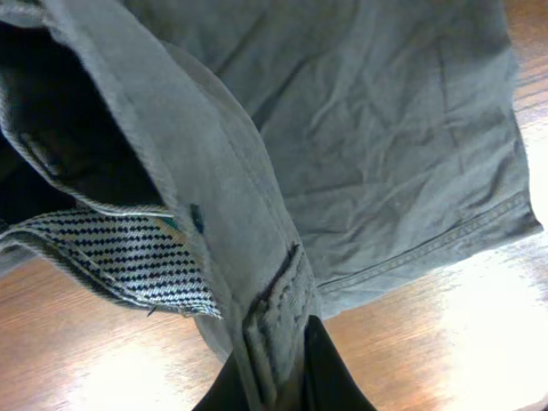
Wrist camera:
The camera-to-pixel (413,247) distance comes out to 32.1 cm.
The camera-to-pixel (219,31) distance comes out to 27.0 cm.
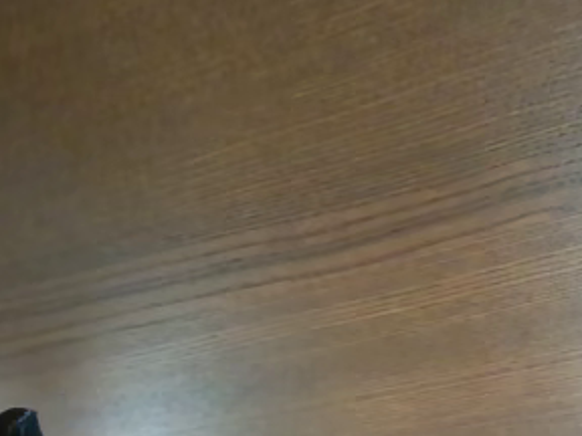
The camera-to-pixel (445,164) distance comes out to 26.7 cm.
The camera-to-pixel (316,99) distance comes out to 26.8 cm.
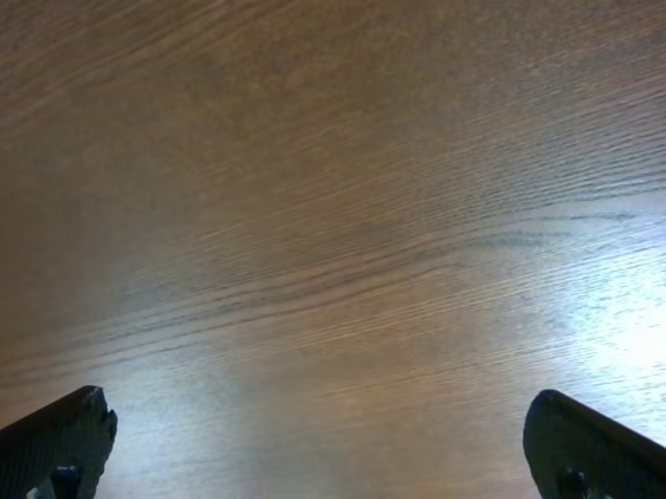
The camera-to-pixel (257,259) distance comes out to 29.2 cm.
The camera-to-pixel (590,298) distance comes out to 28.0 cm.
